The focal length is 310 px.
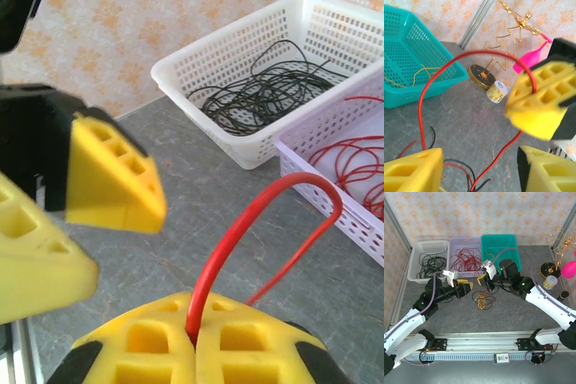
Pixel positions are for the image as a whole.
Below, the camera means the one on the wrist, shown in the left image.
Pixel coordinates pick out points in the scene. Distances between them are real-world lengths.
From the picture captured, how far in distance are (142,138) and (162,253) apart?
241mm

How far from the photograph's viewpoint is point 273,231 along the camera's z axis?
0.41 m

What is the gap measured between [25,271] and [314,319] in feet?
1.09

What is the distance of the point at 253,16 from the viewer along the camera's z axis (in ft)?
1.84

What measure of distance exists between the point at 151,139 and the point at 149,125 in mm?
39

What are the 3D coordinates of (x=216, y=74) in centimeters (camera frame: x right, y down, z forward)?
(4.6, -21.9, 58.1)

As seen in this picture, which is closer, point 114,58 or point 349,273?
point 349,273

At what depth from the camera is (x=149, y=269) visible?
417mm

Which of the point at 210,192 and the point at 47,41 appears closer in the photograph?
the point at 210,192

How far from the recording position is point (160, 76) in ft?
1.67

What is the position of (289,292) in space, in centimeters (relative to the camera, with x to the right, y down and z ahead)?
(11.3, 11.7, 36.2)

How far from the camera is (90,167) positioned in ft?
0.49

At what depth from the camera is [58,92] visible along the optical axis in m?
0.16

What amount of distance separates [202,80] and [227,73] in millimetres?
54

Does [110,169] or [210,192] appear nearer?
[110,169]

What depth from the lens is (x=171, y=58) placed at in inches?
20.77

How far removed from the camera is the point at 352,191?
16.46 inches
